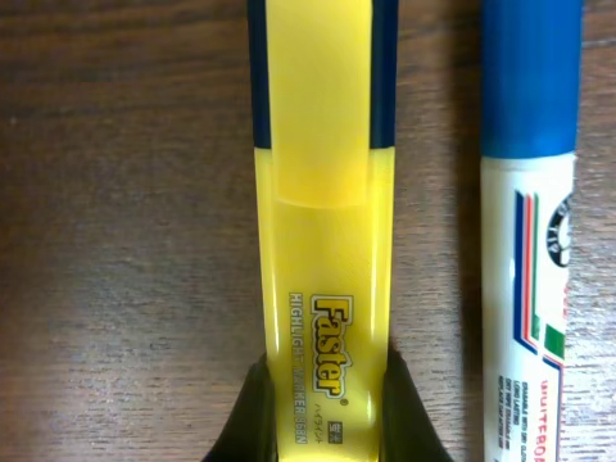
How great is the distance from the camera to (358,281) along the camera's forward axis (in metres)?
0.072

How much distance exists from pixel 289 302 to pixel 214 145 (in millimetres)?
35

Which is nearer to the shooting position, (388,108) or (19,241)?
(388,108)

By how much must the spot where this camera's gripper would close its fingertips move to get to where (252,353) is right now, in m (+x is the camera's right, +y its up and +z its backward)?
(-0.018, 0.005, -0.006)

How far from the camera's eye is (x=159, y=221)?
9.3cm

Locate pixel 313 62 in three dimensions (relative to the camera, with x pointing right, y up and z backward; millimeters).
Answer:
(1, 25, -63)

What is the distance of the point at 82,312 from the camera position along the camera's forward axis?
10.2cm

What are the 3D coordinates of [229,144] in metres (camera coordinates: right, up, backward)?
(-0.016, 0.018, -0.085)

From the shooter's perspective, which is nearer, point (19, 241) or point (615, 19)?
point (615, 19)

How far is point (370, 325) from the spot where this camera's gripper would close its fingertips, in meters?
0.027

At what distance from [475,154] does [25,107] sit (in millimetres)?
92

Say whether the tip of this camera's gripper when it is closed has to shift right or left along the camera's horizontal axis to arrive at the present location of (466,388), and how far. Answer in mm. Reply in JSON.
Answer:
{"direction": "right", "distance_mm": 33}

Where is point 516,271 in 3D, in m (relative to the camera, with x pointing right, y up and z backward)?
(0.037, -0.007, -0.072)

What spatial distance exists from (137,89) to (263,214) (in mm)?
38

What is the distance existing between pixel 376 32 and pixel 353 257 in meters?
0.036

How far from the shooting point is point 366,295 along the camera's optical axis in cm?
7.3

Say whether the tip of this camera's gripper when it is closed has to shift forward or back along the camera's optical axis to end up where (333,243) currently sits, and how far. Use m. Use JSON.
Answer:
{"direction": "back", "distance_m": 0.024}

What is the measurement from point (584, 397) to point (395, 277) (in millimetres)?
55

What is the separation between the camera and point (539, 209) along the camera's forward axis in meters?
0.067

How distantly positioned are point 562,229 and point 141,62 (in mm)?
83

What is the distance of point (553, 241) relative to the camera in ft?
0.226

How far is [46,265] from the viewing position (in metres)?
0.099

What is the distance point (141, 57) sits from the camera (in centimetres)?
8.2

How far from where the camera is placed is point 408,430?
62 mm
